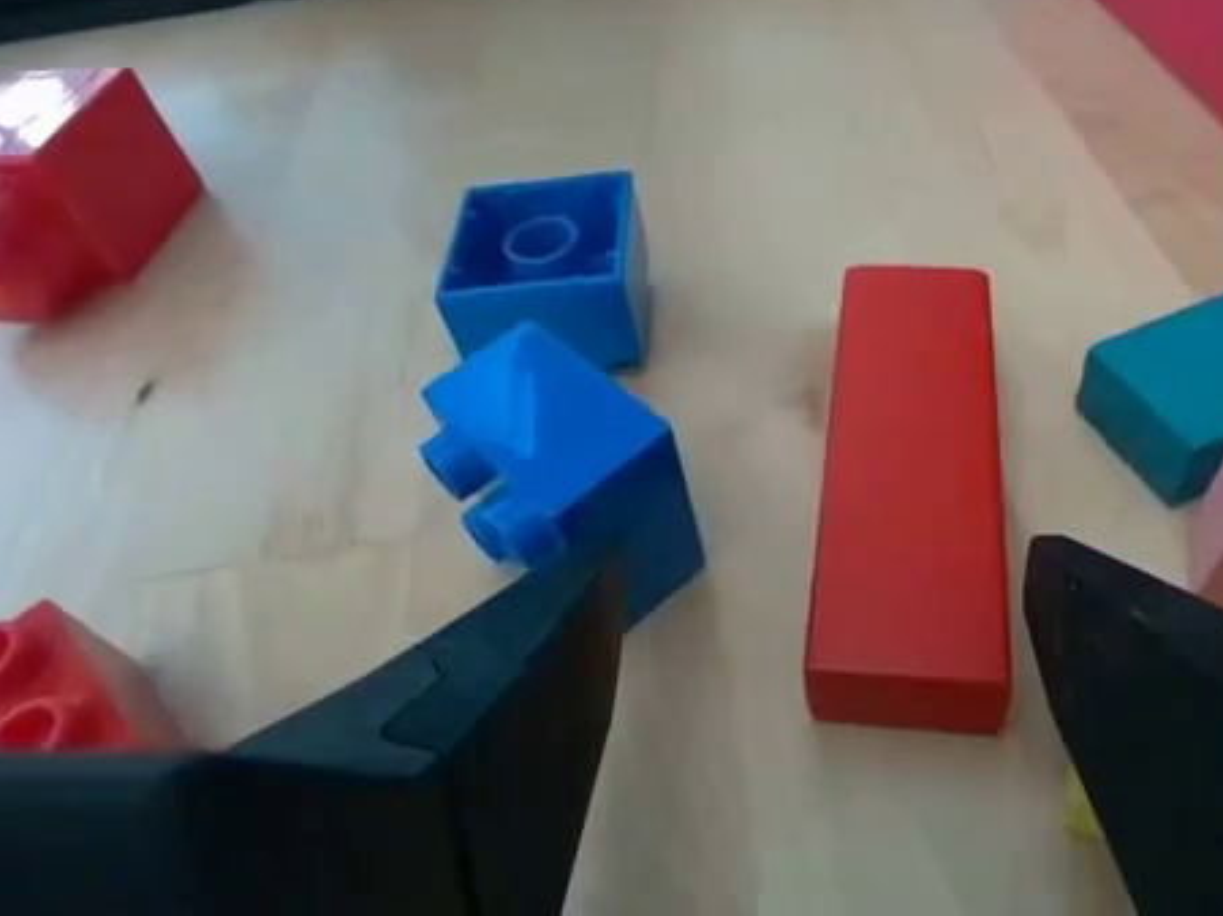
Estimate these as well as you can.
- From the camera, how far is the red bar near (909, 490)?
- Roughly 5 inches.
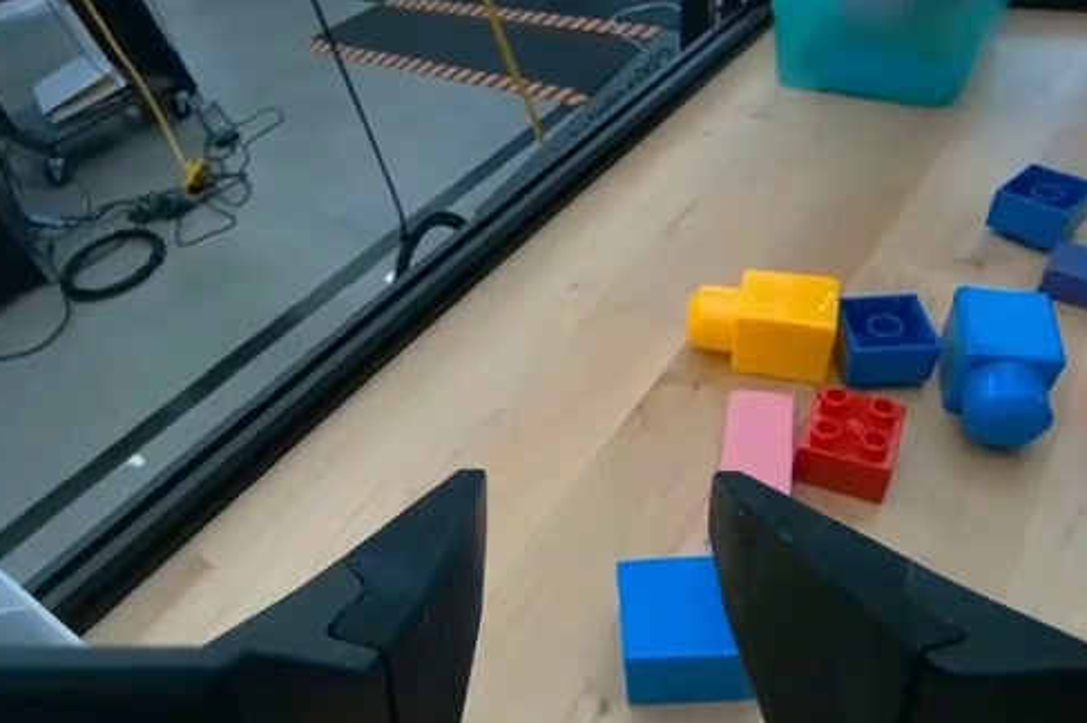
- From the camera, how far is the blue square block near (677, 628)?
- Roughly 8 inches.
